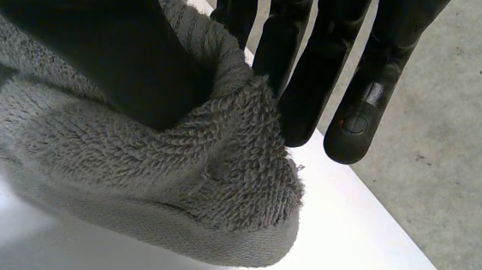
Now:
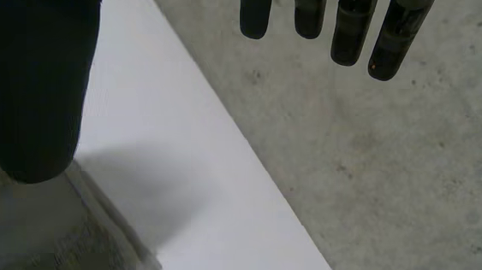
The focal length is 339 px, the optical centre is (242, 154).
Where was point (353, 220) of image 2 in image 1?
[437, 204]
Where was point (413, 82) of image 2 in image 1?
[481, 72]
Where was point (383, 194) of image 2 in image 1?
[465, 177]
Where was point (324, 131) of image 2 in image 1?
[399, 126]
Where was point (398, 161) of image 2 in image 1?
[475, 145]
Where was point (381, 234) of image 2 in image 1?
[467, 214]
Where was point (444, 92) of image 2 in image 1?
out of view
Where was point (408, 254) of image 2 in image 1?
out of view
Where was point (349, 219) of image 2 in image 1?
[434, 203]
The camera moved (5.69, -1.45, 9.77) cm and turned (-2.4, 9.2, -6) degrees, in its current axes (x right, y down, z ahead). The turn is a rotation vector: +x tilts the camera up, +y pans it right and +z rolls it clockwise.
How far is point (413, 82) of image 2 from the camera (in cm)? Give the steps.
Same point in image 1: (481, 72)
Lens distortion: small
Corrected for the turn = (481, 72) rotated by (2.4, -9.2, 6) degrees = (416, 86)
Shift in y = 86 - 82 = 4 px, too small to triangulate
Estimated depth ≈ 48.5 cm
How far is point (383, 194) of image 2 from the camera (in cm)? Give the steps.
Same point in image 1: (465, 177)
Lens distortion: small
Corrected for the turn = (465, 177) rotated by (2.4, -9.2, 6) degrees = (391, 180)
Shift in y = 180 - 194 = -14 px
Pixels from centre = 180 - 154 = 26 px
Depth = (focal length × move down - pixels from centre × move ahead) / shift = (339 × (-1.45) - 26 × 9.77) / (-14) = (-491.55 - 254.02) / (-14) = -745.57 / (-14) = 53.3 cm
